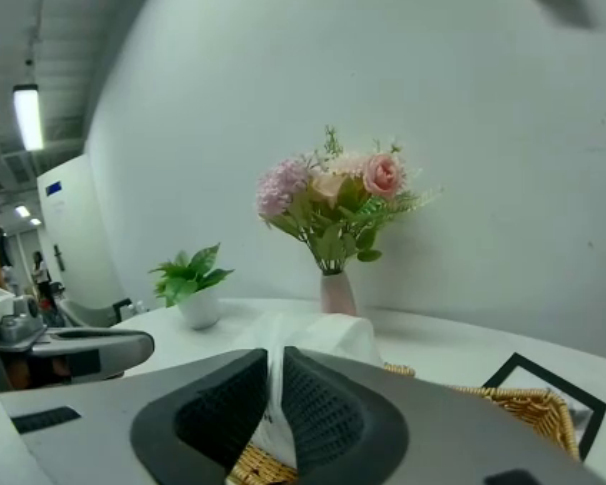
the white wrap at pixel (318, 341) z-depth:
12.1 centimetres
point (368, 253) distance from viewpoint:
32.1 centimetres
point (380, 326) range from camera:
38.8 centimetres
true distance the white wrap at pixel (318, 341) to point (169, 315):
59.9 centimetres
